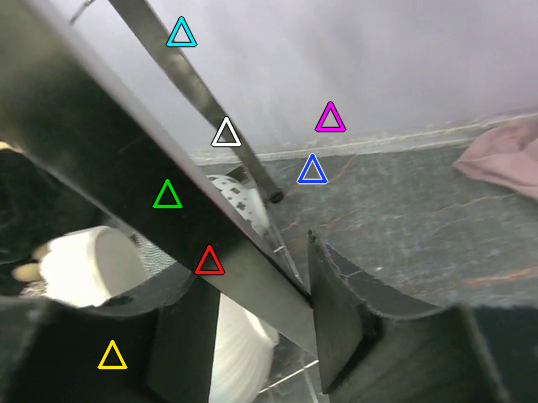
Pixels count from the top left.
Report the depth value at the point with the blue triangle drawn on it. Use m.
About 0.465 m.
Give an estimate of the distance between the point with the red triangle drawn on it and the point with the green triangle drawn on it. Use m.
About 0.024 m.
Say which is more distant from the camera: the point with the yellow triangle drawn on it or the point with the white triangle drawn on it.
The point with the white triangle drawn on it.
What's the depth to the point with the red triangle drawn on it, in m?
About 0.084 m.
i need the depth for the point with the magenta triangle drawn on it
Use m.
About 0.417 m.
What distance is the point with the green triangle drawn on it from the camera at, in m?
About 0.067 m.
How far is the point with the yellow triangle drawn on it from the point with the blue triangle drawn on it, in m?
About 0.442 m.
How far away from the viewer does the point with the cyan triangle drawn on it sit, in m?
About 0.371 m.
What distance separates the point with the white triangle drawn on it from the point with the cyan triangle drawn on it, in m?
About 0.147 m.
